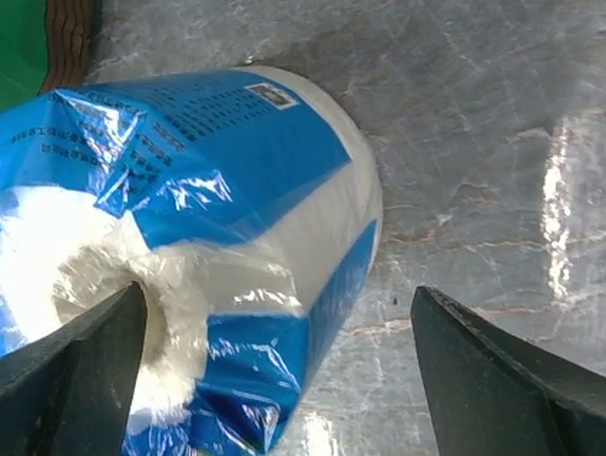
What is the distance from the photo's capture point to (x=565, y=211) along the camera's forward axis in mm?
199

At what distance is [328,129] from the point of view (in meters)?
0.178

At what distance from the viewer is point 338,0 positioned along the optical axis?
198 mm

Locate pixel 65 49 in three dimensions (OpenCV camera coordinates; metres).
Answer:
(-0.093, -0.070, 0.215)

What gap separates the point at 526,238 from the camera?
8.12 inches

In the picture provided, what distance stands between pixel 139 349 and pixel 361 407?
13.9cm

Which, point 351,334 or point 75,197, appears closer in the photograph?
point 75,197

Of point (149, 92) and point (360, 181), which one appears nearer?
point (149, 92)

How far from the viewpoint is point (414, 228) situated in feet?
0.714

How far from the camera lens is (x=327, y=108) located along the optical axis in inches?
7.57

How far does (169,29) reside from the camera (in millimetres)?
220

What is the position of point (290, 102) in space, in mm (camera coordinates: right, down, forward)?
(-4, -39, 172)

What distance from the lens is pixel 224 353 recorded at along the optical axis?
0.134 m

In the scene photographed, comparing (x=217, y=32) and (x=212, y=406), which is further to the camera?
(x=217, y=32)

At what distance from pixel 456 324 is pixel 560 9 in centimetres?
12.1

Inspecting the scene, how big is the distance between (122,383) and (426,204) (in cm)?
13.1

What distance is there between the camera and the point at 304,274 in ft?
0.418

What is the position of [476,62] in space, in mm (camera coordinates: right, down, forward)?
(59, -56, 191)

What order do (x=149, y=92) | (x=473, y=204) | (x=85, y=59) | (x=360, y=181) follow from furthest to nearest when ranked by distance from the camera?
(x=85, y=59), (x=473, y=204), (x=360, y=181), (x=149, y=92)

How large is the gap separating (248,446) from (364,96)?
0.128m

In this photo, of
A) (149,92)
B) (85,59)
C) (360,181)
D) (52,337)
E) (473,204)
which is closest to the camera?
(52,337)

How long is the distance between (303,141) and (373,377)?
5.08 inches
